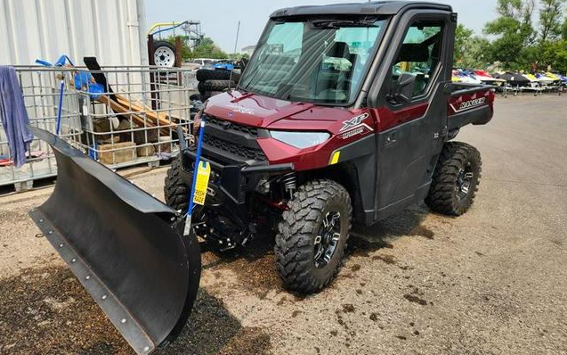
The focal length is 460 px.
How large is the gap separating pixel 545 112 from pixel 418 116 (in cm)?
1827

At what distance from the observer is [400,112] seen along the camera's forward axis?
13.3ft

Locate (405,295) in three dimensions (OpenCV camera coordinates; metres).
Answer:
(1.00, 0.96, 3.78)

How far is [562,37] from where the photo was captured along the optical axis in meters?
59.5

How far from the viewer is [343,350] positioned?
306cm

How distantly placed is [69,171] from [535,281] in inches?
164

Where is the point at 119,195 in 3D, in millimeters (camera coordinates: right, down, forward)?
(-900, 100, 2546)

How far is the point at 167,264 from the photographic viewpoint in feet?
9.05

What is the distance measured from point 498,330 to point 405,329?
686 millimetres

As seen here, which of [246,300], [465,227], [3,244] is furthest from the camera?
[465,227]

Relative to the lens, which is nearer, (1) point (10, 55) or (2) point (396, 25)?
(2) point (396, 25)

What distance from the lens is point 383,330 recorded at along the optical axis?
3301 mm

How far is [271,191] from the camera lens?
379 cm

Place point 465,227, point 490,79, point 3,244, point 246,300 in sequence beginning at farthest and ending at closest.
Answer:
point 490,79 → point 465,227 → point 3,244 → point 246,300

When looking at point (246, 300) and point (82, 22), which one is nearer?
point (246, 300)

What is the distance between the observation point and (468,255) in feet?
15.1

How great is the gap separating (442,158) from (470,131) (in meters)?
8.98

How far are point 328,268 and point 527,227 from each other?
9.97 feet

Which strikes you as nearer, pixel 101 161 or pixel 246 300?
pixel 246 300

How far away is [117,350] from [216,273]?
47.0 inches

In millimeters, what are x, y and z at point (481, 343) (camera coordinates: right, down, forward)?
(1370, 1146, 3188)

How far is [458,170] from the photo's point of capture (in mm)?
5289

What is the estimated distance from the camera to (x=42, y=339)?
3.05 m
